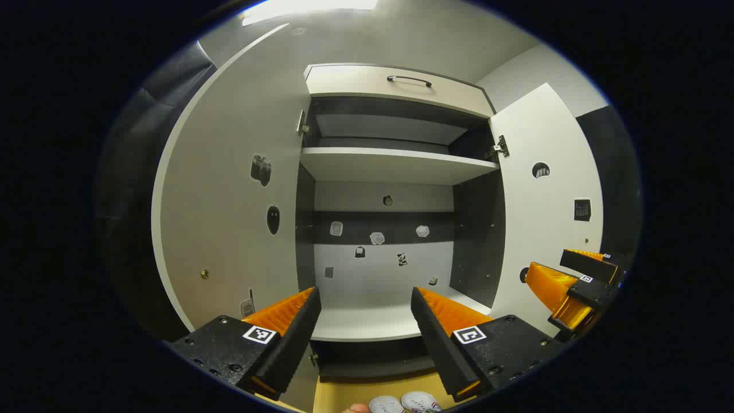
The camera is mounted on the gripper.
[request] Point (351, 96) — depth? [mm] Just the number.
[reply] 367
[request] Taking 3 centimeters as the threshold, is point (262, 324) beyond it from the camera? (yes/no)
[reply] Yes
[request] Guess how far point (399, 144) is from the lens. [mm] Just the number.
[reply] 605
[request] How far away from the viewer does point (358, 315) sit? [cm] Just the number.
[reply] 39.8
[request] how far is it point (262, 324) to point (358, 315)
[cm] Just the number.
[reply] 39.9
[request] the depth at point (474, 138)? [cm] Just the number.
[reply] 45.6
